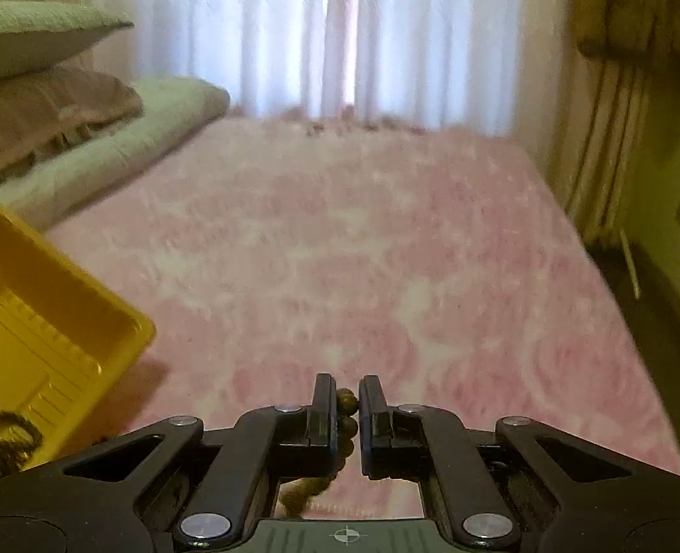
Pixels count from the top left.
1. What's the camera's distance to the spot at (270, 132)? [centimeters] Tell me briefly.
Somewhere near 118.7 cm.
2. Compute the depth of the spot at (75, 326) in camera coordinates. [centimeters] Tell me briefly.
It's about 38.3 cm away.
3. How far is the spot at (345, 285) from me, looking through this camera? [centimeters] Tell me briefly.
The spot at (345, 285) sits about 55.1 cm away.
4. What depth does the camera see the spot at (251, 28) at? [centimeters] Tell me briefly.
170.6 cm from the camera.
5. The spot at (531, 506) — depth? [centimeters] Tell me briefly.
I'd estimate 6.6 cm.
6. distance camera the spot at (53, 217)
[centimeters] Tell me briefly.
The spot at (53, 217) sits about 65.2 cm away.
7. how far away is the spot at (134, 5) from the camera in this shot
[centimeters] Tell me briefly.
That's 172.1 cm.
